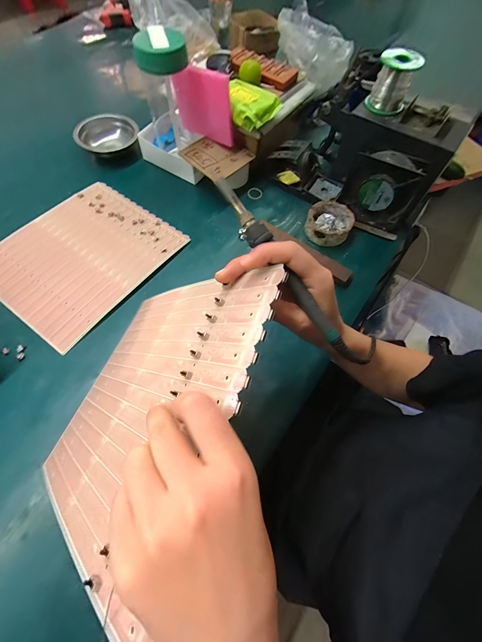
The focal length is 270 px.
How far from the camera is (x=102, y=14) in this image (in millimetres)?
980

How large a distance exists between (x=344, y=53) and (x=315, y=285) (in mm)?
705

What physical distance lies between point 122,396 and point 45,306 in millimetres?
259

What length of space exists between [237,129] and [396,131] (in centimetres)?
28.6

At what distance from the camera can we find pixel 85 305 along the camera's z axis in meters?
0.427

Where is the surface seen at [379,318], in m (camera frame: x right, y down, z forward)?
(0.414, -0.008, 0.806)

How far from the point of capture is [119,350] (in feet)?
1.210

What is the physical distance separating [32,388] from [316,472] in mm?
448

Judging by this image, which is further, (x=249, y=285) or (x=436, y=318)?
(x=436, y=318)

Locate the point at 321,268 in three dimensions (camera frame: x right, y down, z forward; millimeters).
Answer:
(67, -44, 226)

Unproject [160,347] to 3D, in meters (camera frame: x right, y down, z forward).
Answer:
(-0.083, 0.027, 0.278)

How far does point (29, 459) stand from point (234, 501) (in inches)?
13.81

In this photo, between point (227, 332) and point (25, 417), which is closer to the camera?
point (227, 332)

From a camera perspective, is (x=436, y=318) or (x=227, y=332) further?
(x=436, y=318)

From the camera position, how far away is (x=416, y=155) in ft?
1.476

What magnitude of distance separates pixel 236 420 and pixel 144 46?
59.9 cm

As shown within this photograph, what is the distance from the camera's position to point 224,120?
1.684ft

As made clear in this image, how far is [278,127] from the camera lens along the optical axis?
565 millimetres

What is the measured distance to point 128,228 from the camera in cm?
51.0

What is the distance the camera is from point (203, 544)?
115mm

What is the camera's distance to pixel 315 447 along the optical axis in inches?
19.64

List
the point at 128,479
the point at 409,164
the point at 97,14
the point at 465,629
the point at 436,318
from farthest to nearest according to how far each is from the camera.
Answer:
1. the point at 97,14
2. the point at 436,318
3. the point at 409,164
4. the point at 465,629
5. the point at 128,479

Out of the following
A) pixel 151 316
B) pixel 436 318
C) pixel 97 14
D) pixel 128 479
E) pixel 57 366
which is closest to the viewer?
pixel 128 479
